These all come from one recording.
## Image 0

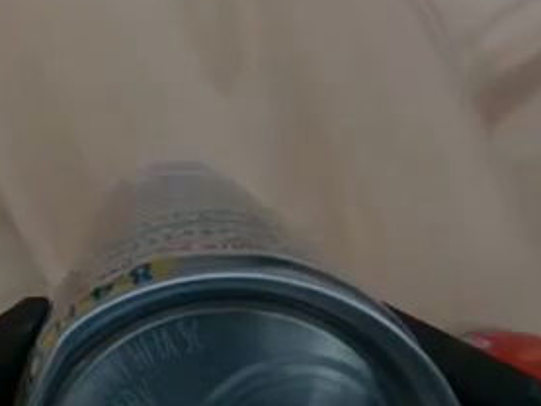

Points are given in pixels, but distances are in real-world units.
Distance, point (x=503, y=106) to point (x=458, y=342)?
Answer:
0.286 m
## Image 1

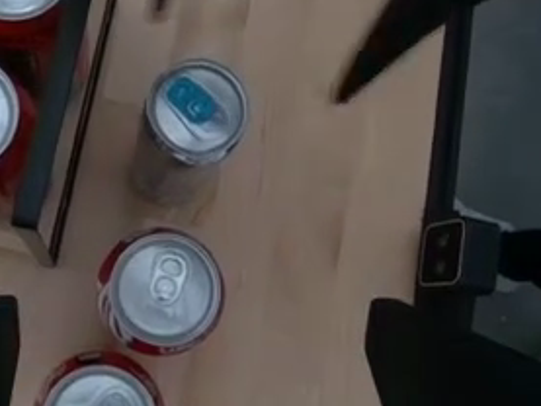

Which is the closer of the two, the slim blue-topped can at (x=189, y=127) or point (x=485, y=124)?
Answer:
The slim blue-topped can at (x=189, y=127)
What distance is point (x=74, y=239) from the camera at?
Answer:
0.413 m
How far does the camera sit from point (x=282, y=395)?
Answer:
0.431 m
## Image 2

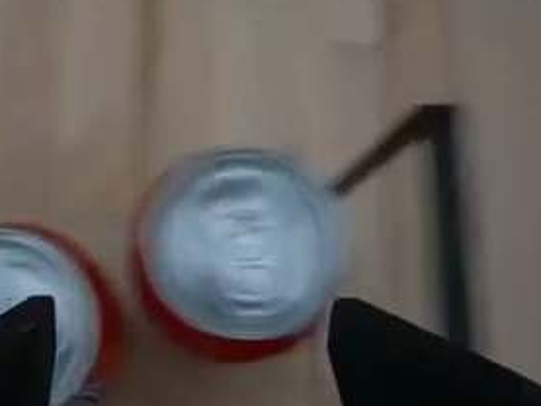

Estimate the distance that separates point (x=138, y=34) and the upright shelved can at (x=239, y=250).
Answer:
0.231 m
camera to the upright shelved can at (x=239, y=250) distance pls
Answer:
0.174 m
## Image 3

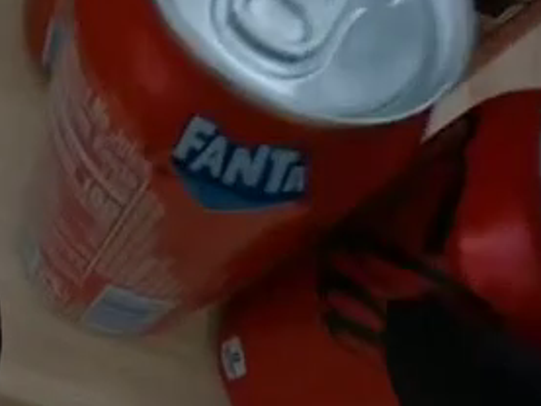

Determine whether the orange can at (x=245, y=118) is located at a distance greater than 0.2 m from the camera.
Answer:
No
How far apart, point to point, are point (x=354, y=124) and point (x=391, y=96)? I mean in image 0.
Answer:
0.021 m
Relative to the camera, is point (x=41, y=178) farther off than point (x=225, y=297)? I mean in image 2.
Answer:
Yes
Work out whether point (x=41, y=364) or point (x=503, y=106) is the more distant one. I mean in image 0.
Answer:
Point (x=503, y=106)
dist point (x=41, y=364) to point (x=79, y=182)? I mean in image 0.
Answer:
0.173 m
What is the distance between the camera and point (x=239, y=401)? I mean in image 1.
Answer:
0.422 m
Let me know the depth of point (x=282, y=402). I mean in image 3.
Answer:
0.170 m
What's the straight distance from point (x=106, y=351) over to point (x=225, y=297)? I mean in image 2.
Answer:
0.040 m
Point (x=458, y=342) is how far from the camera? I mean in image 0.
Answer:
0.093 m
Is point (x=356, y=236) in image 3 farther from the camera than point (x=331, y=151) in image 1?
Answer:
No
